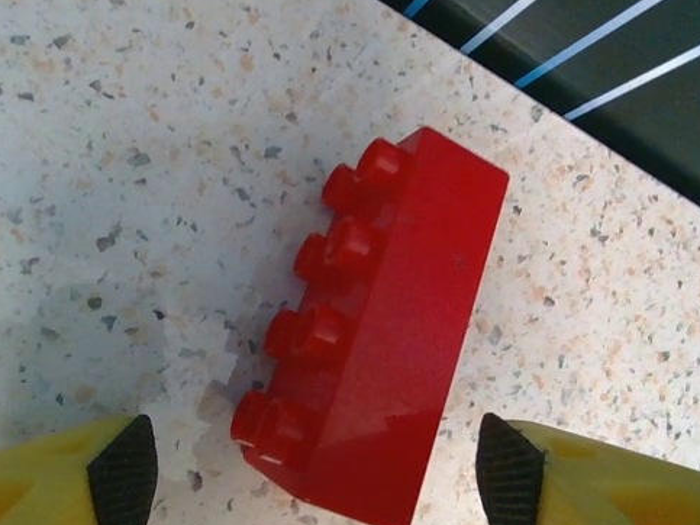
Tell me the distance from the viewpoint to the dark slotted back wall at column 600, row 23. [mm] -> about 130 mm
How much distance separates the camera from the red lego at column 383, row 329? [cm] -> about 9.5 cm
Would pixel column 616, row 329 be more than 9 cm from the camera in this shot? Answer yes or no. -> yes
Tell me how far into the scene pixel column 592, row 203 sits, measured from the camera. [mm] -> about 156 mm
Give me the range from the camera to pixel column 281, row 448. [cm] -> about 9.0 cm
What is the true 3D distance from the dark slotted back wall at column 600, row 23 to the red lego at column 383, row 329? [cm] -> about 9.1 cm
